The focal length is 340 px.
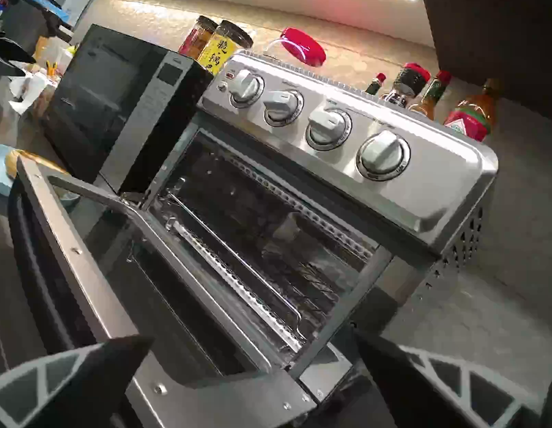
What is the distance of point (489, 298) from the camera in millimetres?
566

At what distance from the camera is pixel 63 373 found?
70mm

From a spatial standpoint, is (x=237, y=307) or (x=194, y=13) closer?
(x=237, y=307)

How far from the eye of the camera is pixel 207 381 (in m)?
0.23

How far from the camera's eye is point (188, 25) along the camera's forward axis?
1278 millimetres

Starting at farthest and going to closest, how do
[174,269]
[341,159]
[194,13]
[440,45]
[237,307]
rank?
[194,13] > [440,45] > [174,269] > [237,307] > [341,159]

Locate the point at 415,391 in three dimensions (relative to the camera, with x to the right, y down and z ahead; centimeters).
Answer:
(3.6, 4.5, 7.9)

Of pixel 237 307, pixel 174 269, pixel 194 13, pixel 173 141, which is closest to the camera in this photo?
pixel 237 307

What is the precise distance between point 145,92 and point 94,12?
1966mm

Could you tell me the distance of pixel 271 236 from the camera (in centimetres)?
38.4

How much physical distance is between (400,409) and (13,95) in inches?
52.17

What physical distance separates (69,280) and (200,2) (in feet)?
4.52

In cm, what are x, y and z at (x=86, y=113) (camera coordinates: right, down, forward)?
(-39.3, -21.6, 66.7)

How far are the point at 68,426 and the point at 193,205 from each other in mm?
407

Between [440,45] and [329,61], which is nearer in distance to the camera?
[440,45]

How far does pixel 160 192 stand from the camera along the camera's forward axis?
50.4 cm

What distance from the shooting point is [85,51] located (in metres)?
0.76

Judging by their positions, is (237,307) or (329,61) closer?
(237,307)

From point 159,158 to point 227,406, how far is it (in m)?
0.43

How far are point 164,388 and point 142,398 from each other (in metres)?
0.02

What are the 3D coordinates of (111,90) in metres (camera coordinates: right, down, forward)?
(-0.321, -0.248, 0.633)

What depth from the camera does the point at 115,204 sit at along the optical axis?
1.520 ft

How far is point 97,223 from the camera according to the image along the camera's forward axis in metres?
0.51
